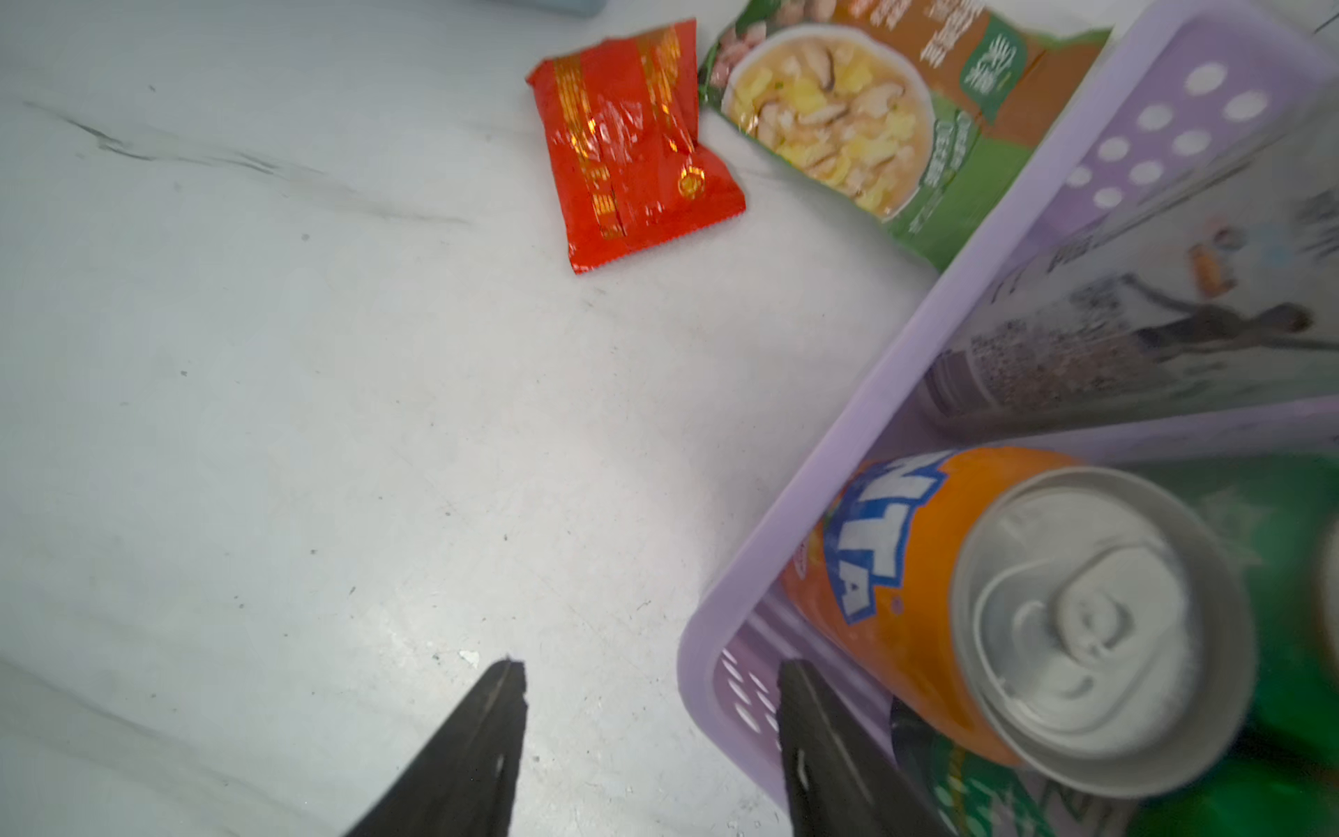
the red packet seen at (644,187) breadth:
2.7 inches
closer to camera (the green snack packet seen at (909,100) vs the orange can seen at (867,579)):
The orange can
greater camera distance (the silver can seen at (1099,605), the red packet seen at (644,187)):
The red packet
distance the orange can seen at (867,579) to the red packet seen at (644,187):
6.8 inches
